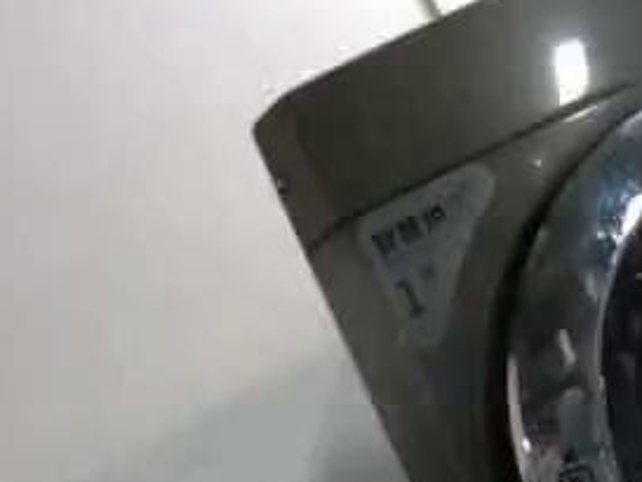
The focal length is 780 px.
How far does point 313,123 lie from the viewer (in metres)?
0.667

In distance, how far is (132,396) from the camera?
1.243m

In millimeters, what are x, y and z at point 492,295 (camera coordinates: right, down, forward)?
(137, 43, 603)

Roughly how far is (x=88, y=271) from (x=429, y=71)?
818 mm

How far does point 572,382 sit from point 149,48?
109.5cm

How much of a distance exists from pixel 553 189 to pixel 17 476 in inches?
38.02

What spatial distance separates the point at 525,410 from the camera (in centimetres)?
56.1

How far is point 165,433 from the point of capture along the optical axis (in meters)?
1.218

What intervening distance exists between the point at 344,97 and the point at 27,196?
33.92 inches

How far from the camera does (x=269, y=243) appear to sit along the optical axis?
1.301 metres

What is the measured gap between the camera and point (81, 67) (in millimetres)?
1444

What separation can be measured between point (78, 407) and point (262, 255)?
0.366m

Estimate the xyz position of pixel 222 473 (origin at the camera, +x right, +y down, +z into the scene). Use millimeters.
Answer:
(-146, 354, 1187)

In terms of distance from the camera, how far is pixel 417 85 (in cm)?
66.7

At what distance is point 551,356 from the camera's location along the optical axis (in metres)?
0.566

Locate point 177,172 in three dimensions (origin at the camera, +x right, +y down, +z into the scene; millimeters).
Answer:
(-229, -109, 1358)

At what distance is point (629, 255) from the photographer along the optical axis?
1.913 ft

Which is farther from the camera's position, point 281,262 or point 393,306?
point 281,262

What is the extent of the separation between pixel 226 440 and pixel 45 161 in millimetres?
563

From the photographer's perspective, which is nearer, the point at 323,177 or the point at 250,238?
the point at 323,177

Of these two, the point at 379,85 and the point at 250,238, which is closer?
the point at 379,85
